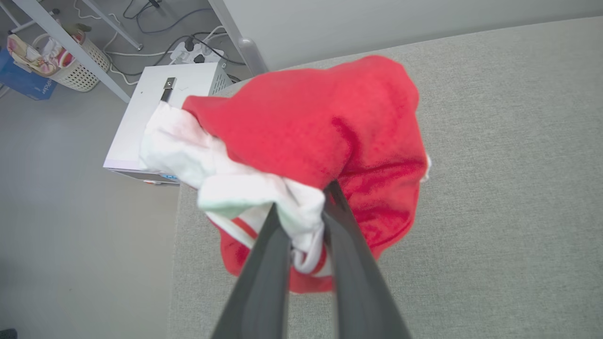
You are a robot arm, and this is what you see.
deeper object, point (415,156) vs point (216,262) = Point (216,262).
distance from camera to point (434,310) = 8 inches.
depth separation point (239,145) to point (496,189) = 5 inches.
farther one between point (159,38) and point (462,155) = Point (159,38).
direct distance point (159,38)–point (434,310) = 52 inches.
